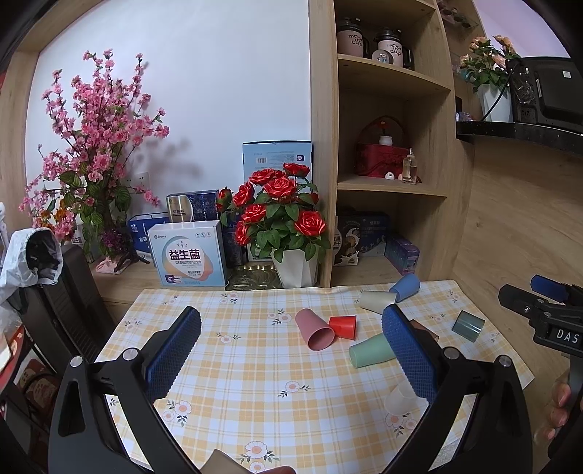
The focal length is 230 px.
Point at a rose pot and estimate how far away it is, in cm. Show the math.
Position in the image: (296, 272)
Opposite edges: (276, 270), (317, 266)
Span in the image = sqrt((317 - 276)^2 + (270 - 266)^2) = 41 px
True span ≈ 13.1 cm
Depth = focal length * true span / span in the image = 230 * 13.1 / 41 = 73.5 cm
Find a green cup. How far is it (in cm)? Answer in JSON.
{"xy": [375, 349], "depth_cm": 42.4}
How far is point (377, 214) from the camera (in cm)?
94.0
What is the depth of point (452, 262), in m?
0.716
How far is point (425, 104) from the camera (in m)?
0.620
